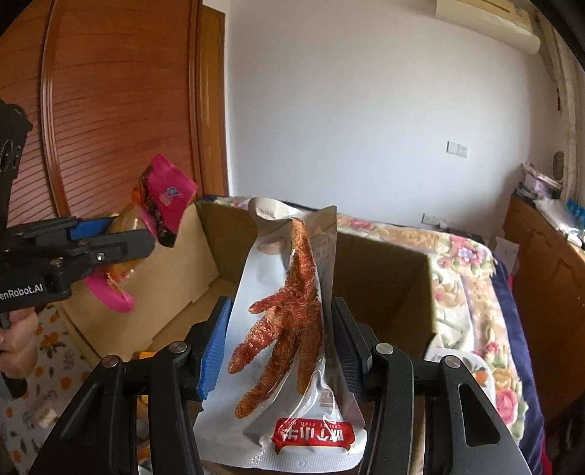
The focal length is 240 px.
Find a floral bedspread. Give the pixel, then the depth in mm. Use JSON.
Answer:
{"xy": [469, 262], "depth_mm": 837}

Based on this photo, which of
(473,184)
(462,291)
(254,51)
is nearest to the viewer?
(462,291)

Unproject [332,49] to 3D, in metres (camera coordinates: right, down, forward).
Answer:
(0.322, -1.414, 1.371)

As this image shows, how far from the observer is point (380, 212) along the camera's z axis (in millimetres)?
1857

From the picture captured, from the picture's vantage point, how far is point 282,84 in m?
1.648

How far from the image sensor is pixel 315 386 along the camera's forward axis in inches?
3.48

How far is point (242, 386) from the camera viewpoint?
89 mm

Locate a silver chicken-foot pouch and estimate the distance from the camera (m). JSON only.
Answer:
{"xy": [287, 332], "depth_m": 0.104}

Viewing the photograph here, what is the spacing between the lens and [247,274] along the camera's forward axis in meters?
0.131

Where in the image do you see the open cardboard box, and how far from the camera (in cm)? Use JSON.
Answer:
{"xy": [384, 278], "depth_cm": 24.3}

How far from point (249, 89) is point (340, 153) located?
0.963 meters

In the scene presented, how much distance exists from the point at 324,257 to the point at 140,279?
0.223 meters

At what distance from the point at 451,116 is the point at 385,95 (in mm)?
516

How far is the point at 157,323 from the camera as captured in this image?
0.254 m

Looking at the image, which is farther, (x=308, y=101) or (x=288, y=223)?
(x=308, y=101)

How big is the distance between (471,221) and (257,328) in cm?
206.7

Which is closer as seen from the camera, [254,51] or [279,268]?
[279,268]

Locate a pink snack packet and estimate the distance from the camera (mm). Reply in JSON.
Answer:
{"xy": [162, 204], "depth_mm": 136}

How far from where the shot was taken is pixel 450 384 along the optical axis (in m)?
0.052

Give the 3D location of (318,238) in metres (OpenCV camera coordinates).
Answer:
(0.016, 0.001, 0.143)

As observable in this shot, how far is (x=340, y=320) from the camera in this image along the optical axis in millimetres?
95
